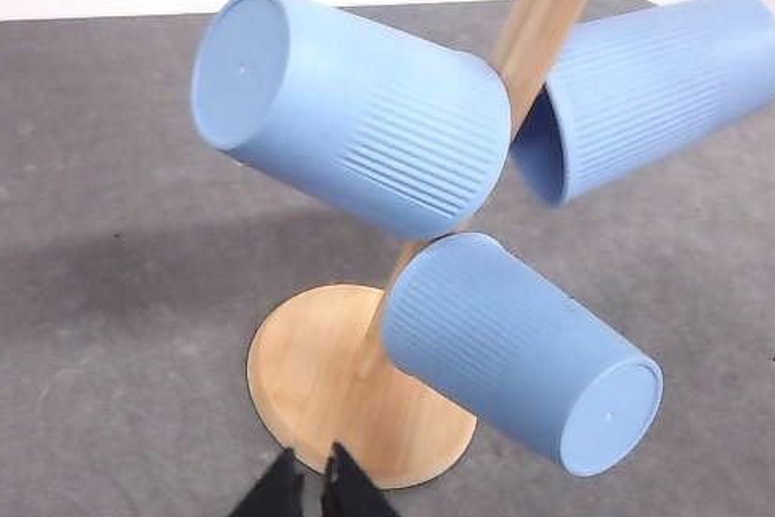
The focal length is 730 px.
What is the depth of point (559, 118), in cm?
31.7
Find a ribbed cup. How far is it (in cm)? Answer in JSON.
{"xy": [382, 121], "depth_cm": 26.1}
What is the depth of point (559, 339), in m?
0.301
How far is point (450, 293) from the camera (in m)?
0.331
